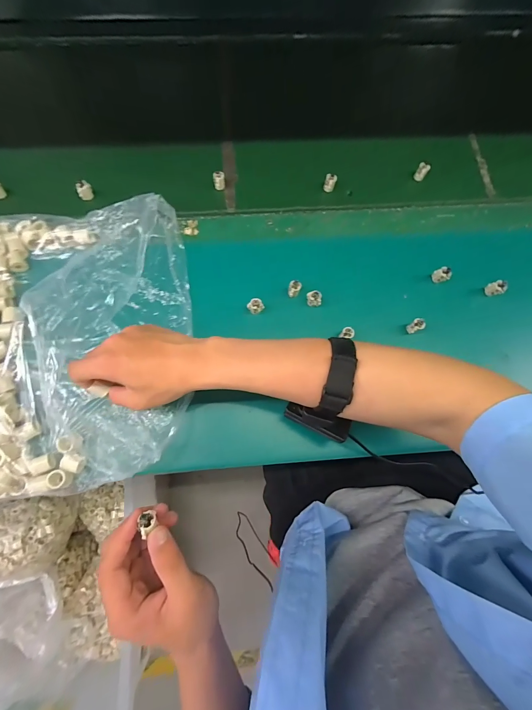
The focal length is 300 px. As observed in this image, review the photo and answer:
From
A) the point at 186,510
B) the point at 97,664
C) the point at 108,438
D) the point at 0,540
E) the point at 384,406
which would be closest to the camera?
the point at 384,406

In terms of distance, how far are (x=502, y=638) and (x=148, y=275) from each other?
18.08 inches

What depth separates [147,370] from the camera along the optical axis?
0.957ft

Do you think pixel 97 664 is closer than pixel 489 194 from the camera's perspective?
No

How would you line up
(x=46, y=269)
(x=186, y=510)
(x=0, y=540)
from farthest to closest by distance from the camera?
1. (x=186, y=510)
2. (x=0, y=540)
3. (x=46, y=269)

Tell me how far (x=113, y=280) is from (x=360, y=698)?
0.473m

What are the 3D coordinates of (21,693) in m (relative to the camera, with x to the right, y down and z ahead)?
(-0.512, 0.708, 0.636)

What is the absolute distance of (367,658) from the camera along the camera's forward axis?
234 millimetres

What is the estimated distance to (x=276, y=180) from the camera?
76.4 cm

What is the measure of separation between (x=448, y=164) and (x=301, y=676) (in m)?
0.871

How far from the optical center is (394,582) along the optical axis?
30.6 centimetres

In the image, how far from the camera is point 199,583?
250 mm

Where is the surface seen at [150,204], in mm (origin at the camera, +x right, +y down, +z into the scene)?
(-152, -197, 398)

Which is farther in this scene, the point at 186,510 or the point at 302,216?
the point at 186,510

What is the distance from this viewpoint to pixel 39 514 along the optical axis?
2.217 ft

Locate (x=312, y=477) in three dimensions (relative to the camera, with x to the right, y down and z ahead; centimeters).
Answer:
(7.8, 20.4, 50.8)

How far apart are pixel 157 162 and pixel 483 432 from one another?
575 mm

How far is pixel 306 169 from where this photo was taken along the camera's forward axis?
0.744 m

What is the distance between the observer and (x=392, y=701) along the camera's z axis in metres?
0.192

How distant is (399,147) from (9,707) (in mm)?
1446

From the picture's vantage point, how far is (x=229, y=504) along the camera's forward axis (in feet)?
3.286

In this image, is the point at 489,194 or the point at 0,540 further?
the point at 0,540

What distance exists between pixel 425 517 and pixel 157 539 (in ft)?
1.061
